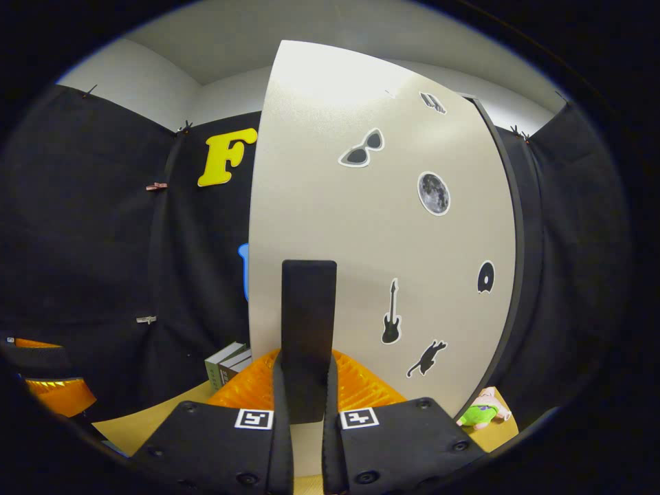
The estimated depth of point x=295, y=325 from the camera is 11.2 cm.
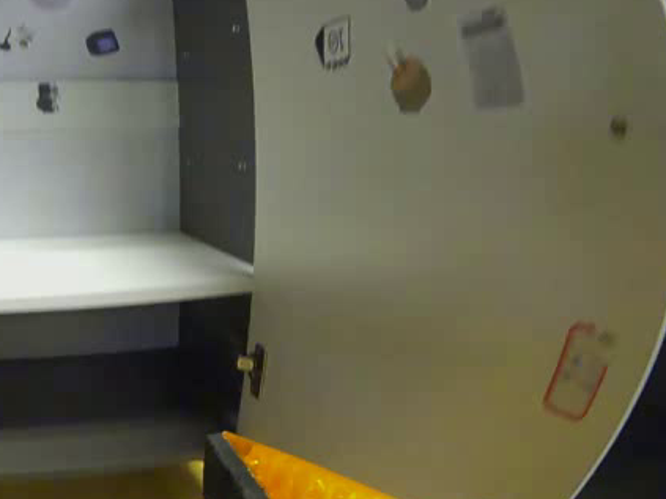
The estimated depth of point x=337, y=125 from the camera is 37.9 cm.
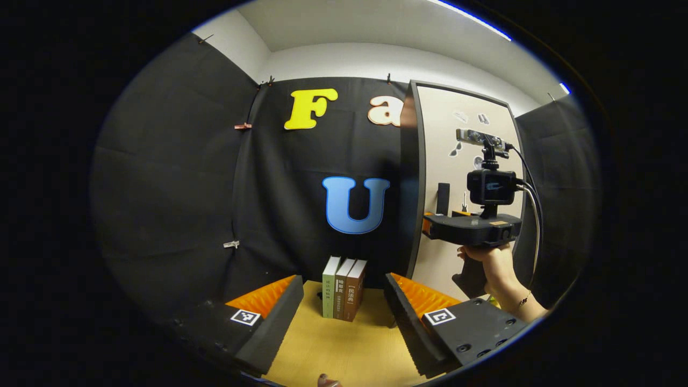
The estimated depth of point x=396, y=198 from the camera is 86.2 cm.
